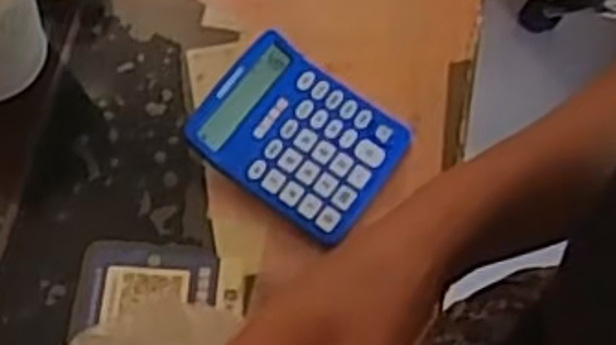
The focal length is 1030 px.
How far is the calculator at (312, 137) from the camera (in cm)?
80.2
